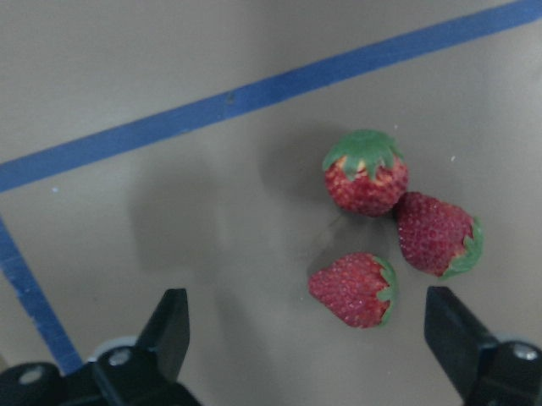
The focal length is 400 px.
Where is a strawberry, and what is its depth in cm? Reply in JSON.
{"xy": [356, 288], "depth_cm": 15.9}
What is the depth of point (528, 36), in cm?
16.4
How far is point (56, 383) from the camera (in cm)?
9.4
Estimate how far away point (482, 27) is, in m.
0.160
